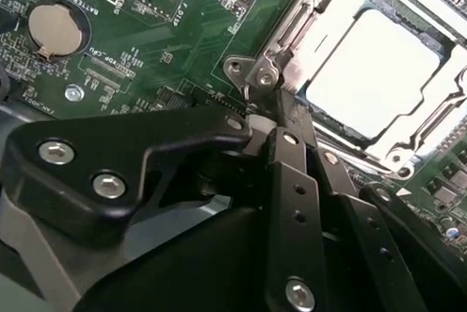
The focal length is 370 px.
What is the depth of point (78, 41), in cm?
14.5
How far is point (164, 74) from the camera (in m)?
0.157
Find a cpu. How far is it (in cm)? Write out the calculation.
Location: (378, 74)
Edges: (342, 122), (410, 31)
Span in pixels = sqrt((410 - 342)^2 + (122 - 31)^2) = 114 px
Physical span ≈ 4.4 cm
Distance = focal length * physical span / span in pixels = 370 * 4.4 / 114 = 14.3 cm
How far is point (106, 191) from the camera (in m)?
0.071
